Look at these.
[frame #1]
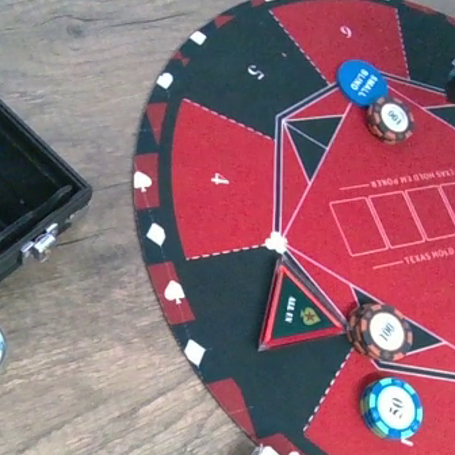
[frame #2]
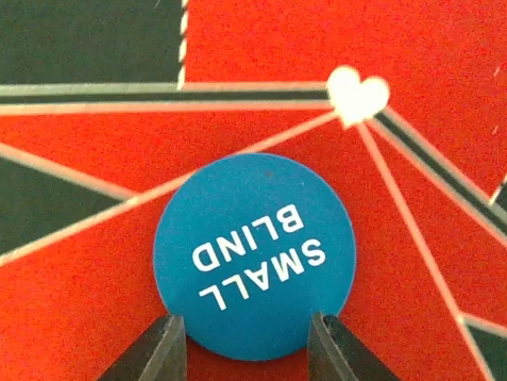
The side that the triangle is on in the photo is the left.
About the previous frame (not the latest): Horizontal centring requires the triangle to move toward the left.
